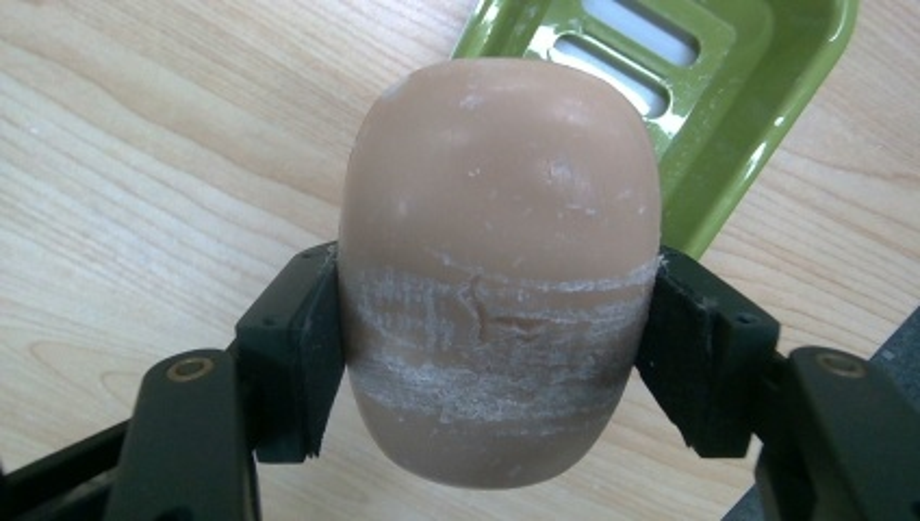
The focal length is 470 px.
Give your best guess for how wide the soap bar is. Give it in m. 0.055 m.
